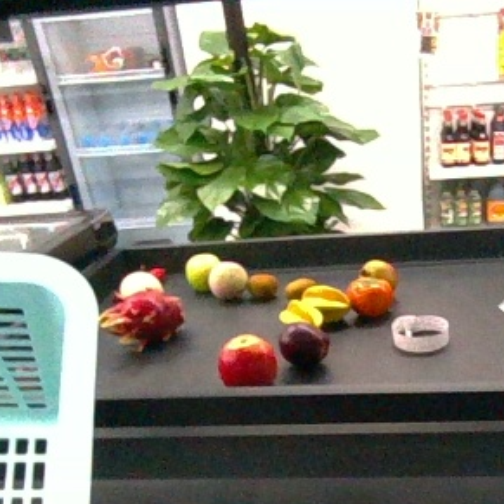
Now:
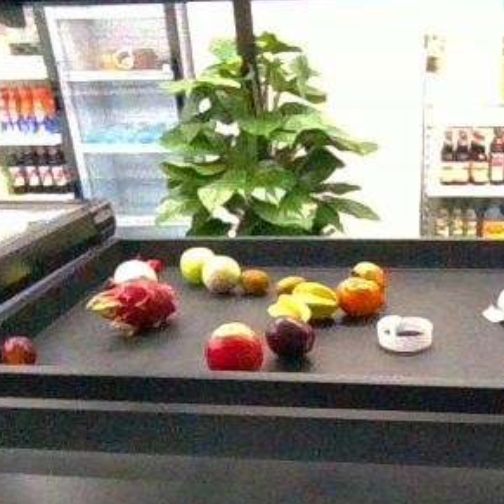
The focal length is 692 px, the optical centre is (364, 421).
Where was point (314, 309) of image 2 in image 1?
[325, 312]
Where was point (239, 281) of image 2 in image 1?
[247, 286]
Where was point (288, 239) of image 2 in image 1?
[294, 239]
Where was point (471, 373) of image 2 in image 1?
[493, 373]
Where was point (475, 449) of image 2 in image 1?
out of view
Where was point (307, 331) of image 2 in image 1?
[321, 338]
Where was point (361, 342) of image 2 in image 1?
[376, 344]
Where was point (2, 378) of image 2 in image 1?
hidden
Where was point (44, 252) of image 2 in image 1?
hidden
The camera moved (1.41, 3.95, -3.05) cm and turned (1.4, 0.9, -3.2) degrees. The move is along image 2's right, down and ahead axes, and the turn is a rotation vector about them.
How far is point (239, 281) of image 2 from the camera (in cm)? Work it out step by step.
In image 1: (247, 286)
Lens distortion: small
With the camera's turn undone = (247, 286) rotated by (-1.4, -0.9, 3.2) degrees = (244, 297)
Disparity in y = 297 − 281 = 16 px
Pixels from centre = 297 − 421 = -124 px
Depth = (focal length × move down − pixels from centre × move ahead) ÷ disparity = (692 × 3.95 − (-124) × (-3.05)) ÷ 16 = (2733.4 − 378.2) ÷ 16 = 2355.2 ÷ 16 = 147.2 cm
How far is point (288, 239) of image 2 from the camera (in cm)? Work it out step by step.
In image 1: (294, 239)
Lens distortion: small
With the camera's turn undone = (294, 239) rotated by (-1.4, -0.9, 3.2) degrees = (293, 253)
Disparity in y = 253 − 239 = 14 px
Pixels from centre = 253 − 421 = -168 px
Depth = (focal length × move down − pixels from centre × move ahead) ÷ disparity = (692 × 3.95 − (-168) × (-3.05)) ÷ 14 = (2733.4 − 512.4) ÷ 14 = 2221 ÷ 14 = 158.6 cm
